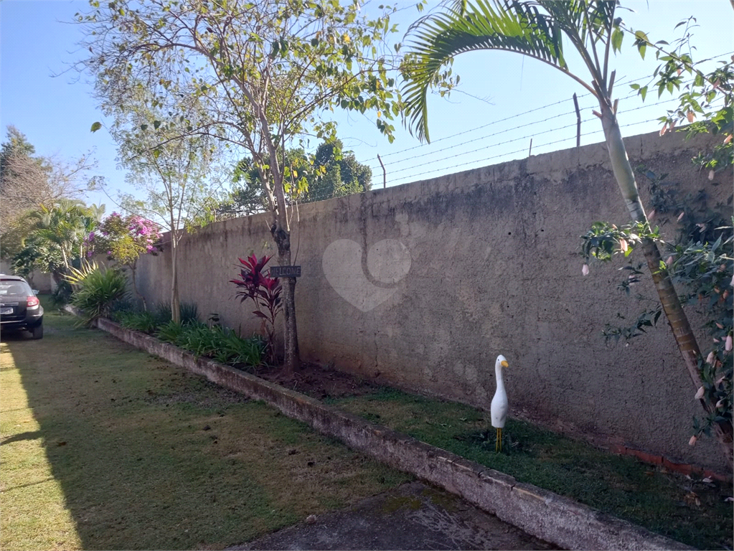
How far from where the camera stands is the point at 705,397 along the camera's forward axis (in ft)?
8.78

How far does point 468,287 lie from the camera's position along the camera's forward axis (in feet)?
15.9

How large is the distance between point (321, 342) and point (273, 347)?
2.23ft

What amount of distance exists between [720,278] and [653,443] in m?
1.57

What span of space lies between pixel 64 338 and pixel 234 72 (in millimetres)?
7909

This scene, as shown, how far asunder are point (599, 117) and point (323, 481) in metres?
2.86

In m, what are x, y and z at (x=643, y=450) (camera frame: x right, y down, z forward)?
(1.83, 1.15, 3.65)

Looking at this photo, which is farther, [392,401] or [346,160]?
[346,160]

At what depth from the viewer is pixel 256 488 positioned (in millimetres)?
3709

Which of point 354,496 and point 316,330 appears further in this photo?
point 316,330

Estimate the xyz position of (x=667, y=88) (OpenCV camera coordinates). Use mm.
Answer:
(1647, -1024, 3035)

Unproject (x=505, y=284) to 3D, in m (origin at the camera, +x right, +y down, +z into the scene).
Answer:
(1.13, 0.07, 4.52)

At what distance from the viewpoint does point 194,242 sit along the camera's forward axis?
10.2m

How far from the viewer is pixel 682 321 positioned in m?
2.83

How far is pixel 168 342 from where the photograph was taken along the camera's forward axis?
8.88 m

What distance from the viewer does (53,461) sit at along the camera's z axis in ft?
14.1

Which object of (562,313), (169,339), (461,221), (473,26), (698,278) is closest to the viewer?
(698,278)

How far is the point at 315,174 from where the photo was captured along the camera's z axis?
711 cm

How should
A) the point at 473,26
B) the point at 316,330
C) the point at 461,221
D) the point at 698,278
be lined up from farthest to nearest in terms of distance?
1. the point at 316,330
2. the point at 461,221
3. the point at 473,26
4. the point at 698,278

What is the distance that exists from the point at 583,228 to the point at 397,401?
238cm

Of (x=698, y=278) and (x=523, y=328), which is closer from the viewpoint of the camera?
(x=698, y=278)

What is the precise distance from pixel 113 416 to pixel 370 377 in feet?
8.64

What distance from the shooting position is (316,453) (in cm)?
433
